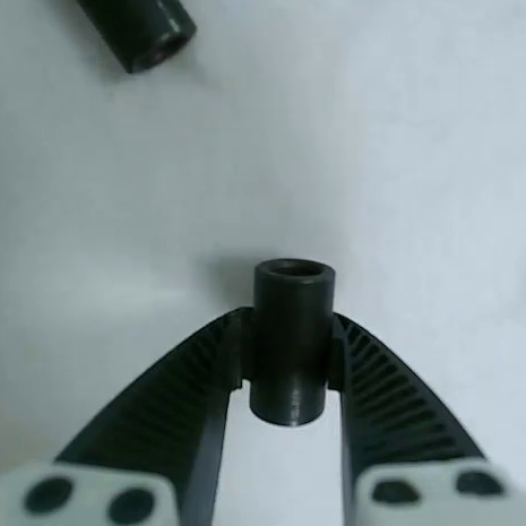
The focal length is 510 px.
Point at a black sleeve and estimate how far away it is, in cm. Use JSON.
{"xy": [296, 295], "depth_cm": 11.4}
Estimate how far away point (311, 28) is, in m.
0.114
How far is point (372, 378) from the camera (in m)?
0.105
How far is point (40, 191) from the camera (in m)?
0.127
